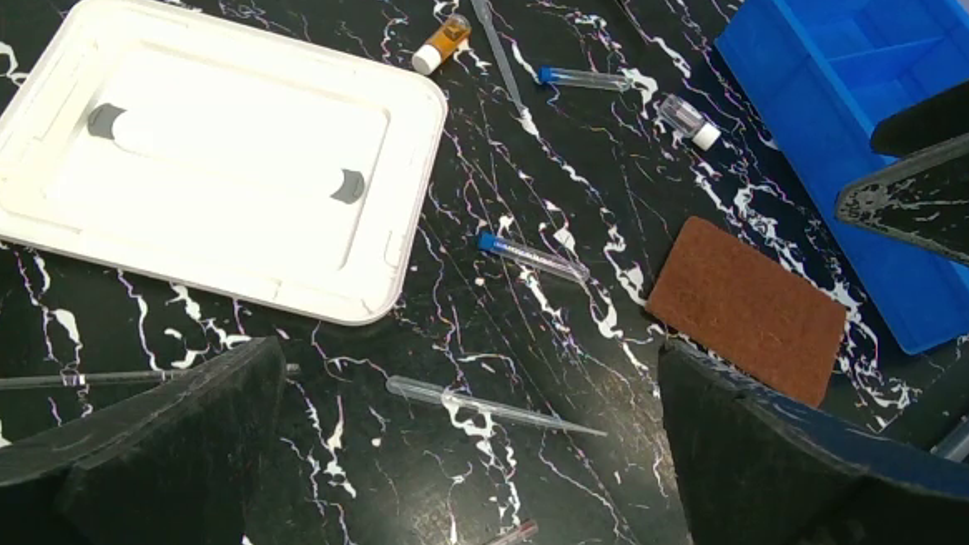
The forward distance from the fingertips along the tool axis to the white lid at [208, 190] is 0.26 m.
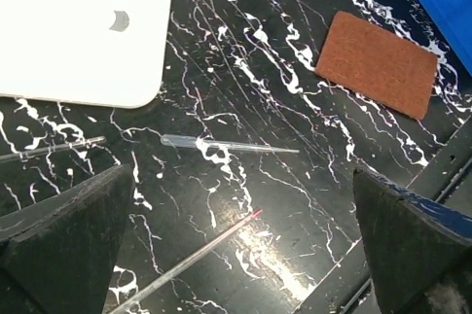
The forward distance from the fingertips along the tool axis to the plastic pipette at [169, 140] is 0.17 m.
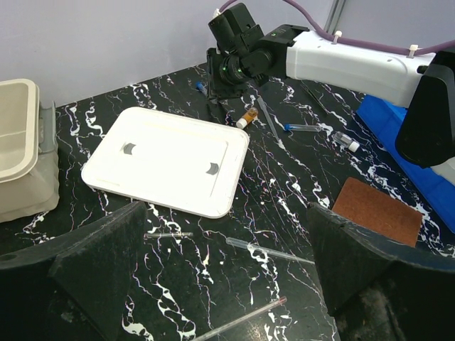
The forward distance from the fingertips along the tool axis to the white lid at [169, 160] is 0.30 m.
